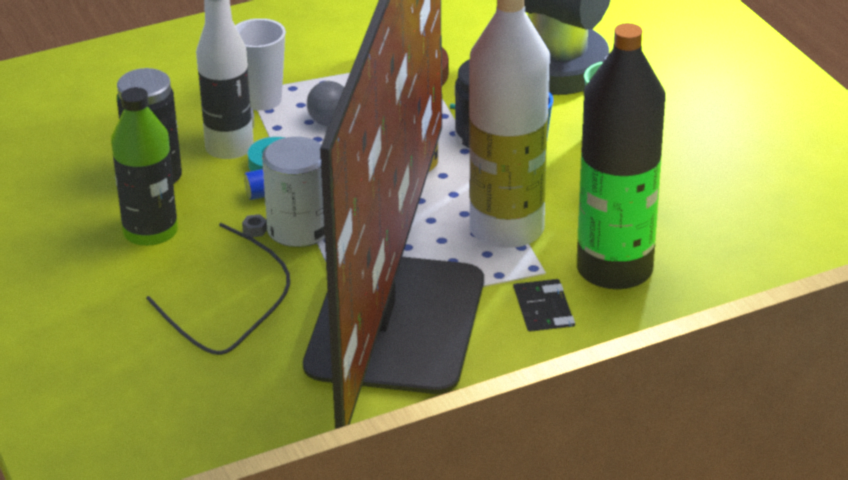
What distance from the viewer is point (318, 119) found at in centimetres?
245.1

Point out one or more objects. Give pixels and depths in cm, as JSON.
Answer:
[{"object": "bottle", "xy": [620, 166], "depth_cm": 210.8}]

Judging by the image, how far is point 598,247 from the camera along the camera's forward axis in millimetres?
2181

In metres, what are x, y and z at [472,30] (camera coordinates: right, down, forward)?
(0.066, -0.284, 2.663)

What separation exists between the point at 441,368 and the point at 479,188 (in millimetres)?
251

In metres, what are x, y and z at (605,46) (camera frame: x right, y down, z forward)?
(0.236, -0.252, 2.558)

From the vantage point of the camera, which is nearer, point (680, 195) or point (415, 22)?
point (415, 22)

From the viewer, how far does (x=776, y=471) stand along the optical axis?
76.52 inches

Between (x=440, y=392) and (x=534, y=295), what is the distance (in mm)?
199

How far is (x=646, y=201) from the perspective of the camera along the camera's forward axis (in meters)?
2.15

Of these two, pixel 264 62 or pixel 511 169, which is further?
pixel 264 62

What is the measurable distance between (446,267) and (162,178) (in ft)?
1.11

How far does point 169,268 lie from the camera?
2.25 metres

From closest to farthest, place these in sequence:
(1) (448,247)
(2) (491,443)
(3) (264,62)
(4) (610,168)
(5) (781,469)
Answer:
1. (2) (491,443)
2. (5) (781,469)
3. (4) (610,168)
4. (1) (448,247)
5. (3) (264,62)

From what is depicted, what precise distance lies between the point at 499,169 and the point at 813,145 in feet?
1.51

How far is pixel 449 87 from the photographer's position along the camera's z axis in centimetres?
254.9

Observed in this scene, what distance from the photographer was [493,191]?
2225mm

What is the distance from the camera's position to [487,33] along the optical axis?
2137mm
